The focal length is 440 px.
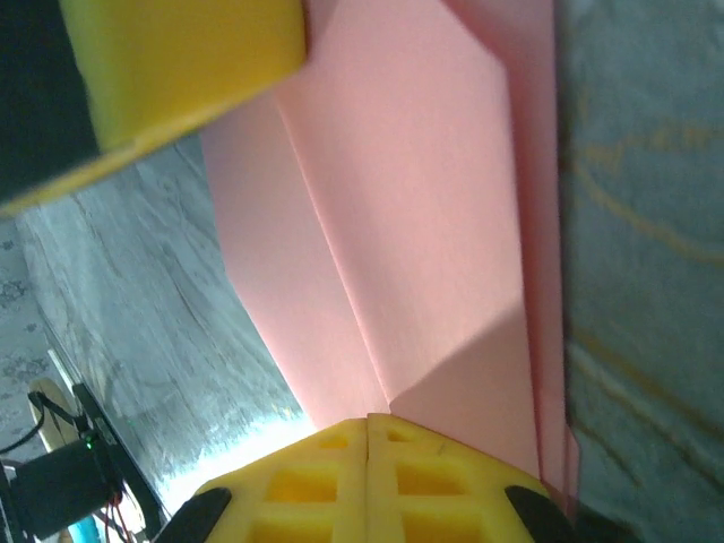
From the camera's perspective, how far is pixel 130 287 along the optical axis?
21.5 cm

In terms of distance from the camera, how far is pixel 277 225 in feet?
0.342

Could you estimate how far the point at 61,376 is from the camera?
0.551 metres

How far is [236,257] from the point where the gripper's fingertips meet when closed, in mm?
62

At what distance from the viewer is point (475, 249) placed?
6.6 cm

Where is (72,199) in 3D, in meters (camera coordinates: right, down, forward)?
(-0.174, -0.043, 0.263)

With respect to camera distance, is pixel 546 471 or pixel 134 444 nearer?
pixel 546 471

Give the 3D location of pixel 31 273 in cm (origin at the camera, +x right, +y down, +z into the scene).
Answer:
(-41.1, 0.1, 54.0)

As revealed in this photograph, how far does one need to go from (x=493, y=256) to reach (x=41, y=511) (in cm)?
42.0

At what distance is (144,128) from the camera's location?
0.207 feet

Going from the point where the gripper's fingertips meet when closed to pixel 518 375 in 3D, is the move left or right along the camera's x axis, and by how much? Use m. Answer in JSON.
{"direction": "right", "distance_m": 0.022}

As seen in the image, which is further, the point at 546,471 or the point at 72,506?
the point at 72,506

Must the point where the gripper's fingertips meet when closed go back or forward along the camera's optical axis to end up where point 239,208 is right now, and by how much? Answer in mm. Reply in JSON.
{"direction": "forward", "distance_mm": 22}

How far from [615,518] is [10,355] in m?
0.725

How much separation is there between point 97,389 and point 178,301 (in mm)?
276

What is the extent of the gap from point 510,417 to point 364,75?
0.060m

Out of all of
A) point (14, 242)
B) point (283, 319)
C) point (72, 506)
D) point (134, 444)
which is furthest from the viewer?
point (14, 242)

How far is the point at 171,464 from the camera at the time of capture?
24.5 cm

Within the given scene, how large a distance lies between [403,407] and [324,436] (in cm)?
1.6

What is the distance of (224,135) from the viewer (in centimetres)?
11.2

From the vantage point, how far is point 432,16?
0.061 meters

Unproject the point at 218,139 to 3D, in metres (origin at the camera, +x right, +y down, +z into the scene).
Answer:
(-0.038, -0.034, 0.115)

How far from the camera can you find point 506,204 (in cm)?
6.0

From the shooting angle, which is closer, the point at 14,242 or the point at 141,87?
the point at 141,87

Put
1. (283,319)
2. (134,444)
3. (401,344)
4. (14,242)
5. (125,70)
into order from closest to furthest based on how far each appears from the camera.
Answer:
1. (125,70)
2. (401,344)
3. (283,319)
4. (134,444)
5. (14,242)

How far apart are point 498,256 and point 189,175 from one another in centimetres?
10.5

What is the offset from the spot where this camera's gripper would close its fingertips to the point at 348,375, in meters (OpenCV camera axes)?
(-0.004, -0.013, 0.004)
